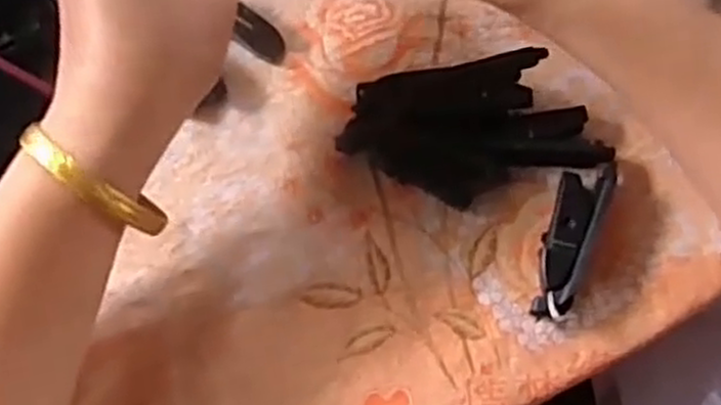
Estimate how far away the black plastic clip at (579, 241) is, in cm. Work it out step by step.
Edge pixels: (610, 161), (552, 321)
Actual size ≈ 7.3 cm
Size in pixels = √((610 − 552)² + (321 − 161)²) = 170 px
Focal length ≈ 790 px
Distance = focal length × actual size / size in pixels = 790 × 7.3 / 170 = 33.9 cm
